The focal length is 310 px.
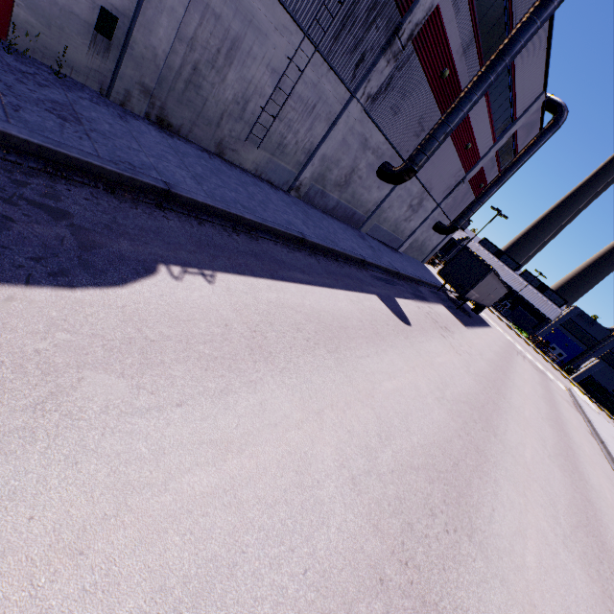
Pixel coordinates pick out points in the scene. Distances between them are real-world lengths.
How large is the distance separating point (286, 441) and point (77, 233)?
407 centimetres

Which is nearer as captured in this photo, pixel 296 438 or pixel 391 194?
pixel 296 438

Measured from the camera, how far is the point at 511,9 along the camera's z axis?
48.6 feet

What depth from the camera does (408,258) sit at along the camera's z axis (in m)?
28.6

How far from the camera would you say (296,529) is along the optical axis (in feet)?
10.4

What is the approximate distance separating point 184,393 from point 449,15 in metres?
18.1

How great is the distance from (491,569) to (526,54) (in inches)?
992

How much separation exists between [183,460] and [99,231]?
3668mm

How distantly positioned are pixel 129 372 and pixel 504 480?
8272mm

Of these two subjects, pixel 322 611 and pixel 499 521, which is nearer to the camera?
pixel 322 611

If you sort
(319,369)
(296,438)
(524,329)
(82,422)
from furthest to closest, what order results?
1. (524,329)
2. (319,369)
3. (296,438)
4. (82,422)

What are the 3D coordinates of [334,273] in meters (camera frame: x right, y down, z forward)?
(0.96, -1.16, 10.80)

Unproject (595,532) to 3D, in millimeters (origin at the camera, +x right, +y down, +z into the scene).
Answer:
(7813, 6123, 8320)

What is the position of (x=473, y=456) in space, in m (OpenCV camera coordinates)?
(3.83, 3.44, 7.07)

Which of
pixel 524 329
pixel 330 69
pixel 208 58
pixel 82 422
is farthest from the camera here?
pixel 524 329

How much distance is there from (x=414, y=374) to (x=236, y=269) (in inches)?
221

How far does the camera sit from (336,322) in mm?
7746

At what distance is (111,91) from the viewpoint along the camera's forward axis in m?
8.43

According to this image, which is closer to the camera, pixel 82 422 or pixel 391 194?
pixel 82 422

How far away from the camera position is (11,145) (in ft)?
15.4

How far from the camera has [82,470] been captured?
7.97ft

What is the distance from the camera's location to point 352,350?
23.5 feet

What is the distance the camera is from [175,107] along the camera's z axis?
9.77 metres
